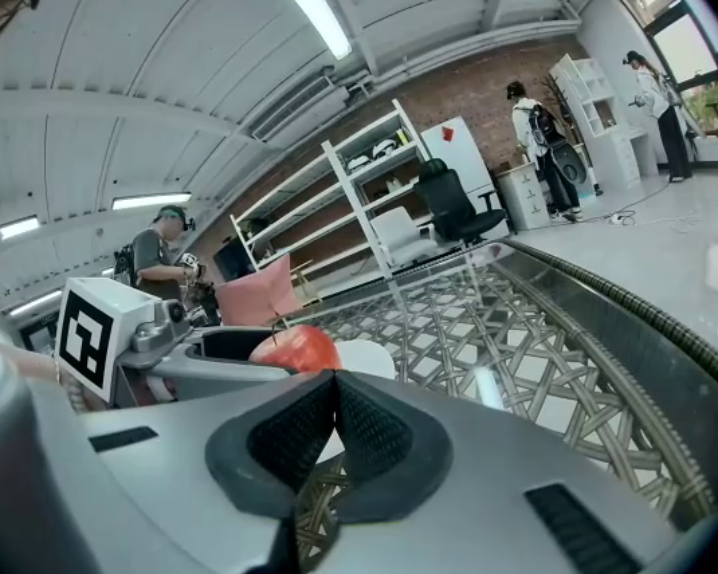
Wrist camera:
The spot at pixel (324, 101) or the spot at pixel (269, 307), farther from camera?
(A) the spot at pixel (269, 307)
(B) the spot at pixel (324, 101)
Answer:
B
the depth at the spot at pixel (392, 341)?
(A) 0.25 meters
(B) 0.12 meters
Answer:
A
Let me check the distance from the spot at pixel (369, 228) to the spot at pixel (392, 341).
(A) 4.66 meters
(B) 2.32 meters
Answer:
B
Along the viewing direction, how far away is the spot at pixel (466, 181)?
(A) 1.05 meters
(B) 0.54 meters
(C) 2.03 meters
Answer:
C
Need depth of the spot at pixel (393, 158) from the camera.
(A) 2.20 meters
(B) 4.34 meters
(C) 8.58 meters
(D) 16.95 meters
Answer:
A
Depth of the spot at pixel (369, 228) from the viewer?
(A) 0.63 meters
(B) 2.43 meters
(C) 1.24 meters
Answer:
B
